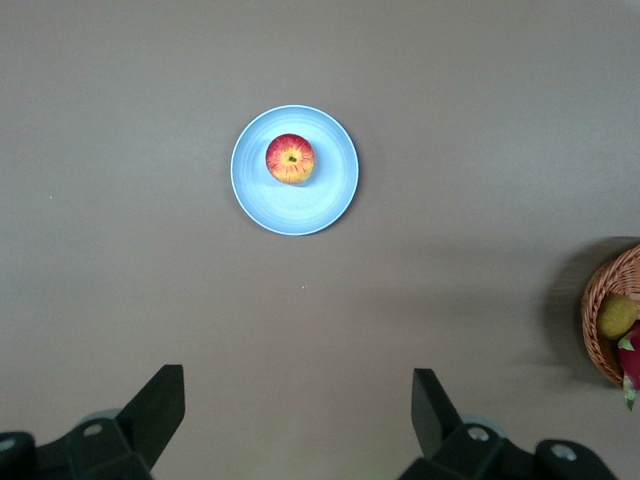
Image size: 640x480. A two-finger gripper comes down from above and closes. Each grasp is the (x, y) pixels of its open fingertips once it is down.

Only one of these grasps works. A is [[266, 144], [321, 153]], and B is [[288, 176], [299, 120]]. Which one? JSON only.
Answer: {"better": "A", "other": "finger_hits_object"}

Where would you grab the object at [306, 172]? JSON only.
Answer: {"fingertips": [[275, 185], [308, 134]]}

